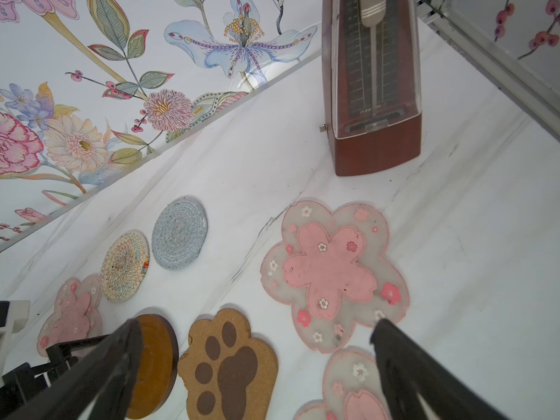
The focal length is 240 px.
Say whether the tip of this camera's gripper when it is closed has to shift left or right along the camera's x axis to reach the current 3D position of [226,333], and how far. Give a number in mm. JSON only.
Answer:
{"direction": "left", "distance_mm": 53}

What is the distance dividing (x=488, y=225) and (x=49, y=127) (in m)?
0.636

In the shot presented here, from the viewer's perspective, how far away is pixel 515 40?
32.0 centimetres

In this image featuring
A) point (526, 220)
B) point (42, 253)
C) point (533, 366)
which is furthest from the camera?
point (42, 253)

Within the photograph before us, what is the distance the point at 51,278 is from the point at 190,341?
1.195 ft

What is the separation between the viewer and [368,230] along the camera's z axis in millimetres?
273

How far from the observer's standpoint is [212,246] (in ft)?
1.079

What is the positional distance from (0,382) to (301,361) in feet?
1.055

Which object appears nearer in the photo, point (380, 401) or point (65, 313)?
point (380, 401)

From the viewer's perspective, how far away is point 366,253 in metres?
0.266

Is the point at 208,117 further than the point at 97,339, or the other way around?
the point at 208,117

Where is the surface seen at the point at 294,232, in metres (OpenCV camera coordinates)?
(0.016, 0.025, 0.298)

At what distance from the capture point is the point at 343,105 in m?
0.225

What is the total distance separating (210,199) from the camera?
358 millimetres

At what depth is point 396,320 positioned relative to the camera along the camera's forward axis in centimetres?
24.1

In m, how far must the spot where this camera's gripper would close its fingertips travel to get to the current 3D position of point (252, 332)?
0.203

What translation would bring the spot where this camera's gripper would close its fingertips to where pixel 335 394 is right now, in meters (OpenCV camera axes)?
(0.062, 0.115, 0.140)

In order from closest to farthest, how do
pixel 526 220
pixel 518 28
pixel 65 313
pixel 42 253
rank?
pixel 526 220, pixel 518 28, pixel 65 313, pixel 42 253

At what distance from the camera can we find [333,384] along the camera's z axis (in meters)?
0.238

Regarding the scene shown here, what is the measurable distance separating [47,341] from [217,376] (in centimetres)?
34.4

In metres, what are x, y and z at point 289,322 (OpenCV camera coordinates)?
(0.008, 0.115, 0.268)

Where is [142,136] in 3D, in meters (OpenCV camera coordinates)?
(-0.280, -0.141, 0.445)

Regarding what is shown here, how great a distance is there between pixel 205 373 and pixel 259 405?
0.233ft

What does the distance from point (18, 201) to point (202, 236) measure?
0.507m

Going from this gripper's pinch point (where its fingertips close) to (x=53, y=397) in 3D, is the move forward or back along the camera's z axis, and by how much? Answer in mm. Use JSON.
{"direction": "back", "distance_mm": 40}

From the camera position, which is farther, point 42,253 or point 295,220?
point 42,253

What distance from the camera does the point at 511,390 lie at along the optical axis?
207 millimetres
